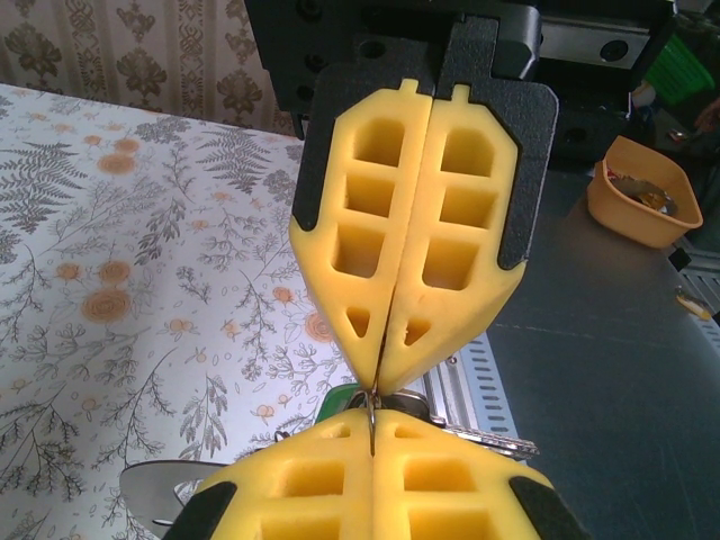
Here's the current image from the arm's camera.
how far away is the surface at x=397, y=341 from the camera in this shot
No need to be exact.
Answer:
9 centimetres
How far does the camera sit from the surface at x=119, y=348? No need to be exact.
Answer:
37 centimetres
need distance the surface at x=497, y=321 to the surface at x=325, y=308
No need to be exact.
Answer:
45 centimetres
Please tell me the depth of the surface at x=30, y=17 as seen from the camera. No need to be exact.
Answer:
58 centimetres
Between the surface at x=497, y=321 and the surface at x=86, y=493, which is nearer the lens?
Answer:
The surface at x=86, y=493
